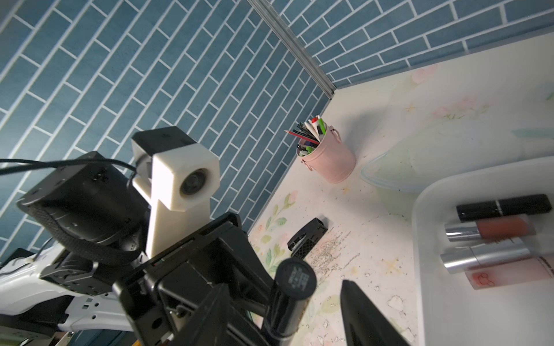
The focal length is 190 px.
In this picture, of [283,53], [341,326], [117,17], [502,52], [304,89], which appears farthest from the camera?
[304,89]

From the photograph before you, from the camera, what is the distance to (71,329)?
32.8 centimetres

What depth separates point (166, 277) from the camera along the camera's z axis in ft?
0.398

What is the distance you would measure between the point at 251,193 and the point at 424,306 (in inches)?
24.39

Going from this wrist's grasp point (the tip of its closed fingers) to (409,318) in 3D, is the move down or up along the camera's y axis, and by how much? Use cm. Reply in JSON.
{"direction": "down", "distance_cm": 12.6}

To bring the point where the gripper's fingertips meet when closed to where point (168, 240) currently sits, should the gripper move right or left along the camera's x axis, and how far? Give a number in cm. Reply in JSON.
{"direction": "left", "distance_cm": 7.8}

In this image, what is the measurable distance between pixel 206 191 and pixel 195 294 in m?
0.059

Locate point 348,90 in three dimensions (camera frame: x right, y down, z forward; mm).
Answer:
(237, -284, 669)

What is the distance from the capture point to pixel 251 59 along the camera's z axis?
66.8 centimetres

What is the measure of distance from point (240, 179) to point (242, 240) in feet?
1.975

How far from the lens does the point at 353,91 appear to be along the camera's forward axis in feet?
2.120

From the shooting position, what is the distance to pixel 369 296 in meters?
0.313

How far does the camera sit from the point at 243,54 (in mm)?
653

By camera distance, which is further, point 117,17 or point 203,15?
point 203,15

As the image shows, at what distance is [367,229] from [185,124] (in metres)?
0.588

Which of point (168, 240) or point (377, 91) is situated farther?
point (377, 91)

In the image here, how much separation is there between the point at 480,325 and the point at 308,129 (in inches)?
15.36

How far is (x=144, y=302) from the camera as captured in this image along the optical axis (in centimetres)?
12.9

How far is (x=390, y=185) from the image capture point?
38.3 cm

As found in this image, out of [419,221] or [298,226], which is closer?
[419,221]

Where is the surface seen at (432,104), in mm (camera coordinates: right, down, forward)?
(317, -145, 403)

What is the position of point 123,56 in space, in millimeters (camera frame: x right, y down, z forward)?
(-420, -308, 520)

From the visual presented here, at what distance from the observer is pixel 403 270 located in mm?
297

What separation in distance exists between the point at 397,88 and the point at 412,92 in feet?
0.172

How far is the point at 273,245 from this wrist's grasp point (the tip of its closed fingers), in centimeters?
48.3

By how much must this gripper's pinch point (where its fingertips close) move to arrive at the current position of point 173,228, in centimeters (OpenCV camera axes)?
(-7.4, -1.9, 3.9)

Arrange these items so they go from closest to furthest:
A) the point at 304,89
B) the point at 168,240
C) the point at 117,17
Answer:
the point at 168,240 → the point at 117,17 → the point at 304,89
